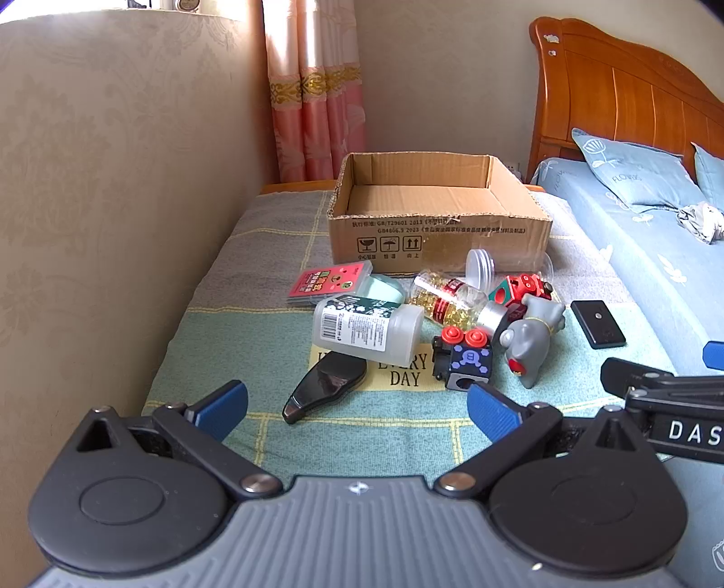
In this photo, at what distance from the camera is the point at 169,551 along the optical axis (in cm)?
3.7

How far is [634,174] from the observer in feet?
2.698

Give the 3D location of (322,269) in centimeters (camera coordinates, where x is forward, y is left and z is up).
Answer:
(37.2, 3.8, 3.7)

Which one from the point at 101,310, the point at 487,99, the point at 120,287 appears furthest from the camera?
the point at 487,99

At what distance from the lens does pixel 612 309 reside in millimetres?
323

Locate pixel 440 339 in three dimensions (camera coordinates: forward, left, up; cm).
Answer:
(28.3, -7.1, -3.1)

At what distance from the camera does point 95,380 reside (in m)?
0.230

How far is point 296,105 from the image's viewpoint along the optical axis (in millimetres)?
603

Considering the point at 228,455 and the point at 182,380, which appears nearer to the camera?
the point at 228,455

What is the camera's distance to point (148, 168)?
0.303m

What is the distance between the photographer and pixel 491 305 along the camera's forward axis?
0.282 metres

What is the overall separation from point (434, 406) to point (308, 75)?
2.106 ft

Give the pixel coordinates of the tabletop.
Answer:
(217, 343)

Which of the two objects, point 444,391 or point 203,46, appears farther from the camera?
point 203,46

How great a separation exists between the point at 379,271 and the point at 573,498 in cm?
33.8

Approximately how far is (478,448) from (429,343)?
0.112 meters

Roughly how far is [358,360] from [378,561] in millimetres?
245

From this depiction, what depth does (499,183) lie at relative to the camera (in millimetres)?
485
